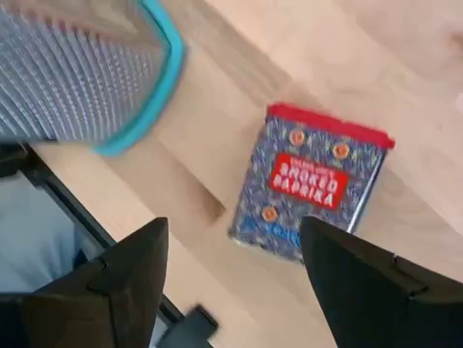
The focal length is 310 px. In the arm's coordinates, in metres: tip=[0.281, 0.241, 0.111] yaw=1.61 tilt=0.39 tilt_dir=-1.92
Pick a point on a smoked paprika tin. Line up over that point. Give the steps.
Smoked paprika tin: at (318, 155)
Where the gripper would land: (264, 188)
Offset right in the image ≈ 0.026 m
Offset up in the image ≈ 0.019 m
Image right, in the arm's axes = (cos(yaw), sin(yaw)) = (cos(1.61), sin(1.61)) = (-0.039, 0.999)
Image up, in the arm's axes = (-sin(yaw), cos(yaw)) = (-0.999, -0.039)
Move = offset right * image right + offset up * image up = 0.026 * (-0.039, 0.999) + 0.019 * (-0.999, -0.039) = (-0.020, 0.025) m
New position = tip + move = (0.281, 0.241) + (-0.020, 0.025) = (0.261, 0.266) m
Length of the move = sqrt((-0.020)^2 + 0.025^2) = 0.032 m
Lined up before moving (within 0.02 m)? 0.032 >= 0.02, so no
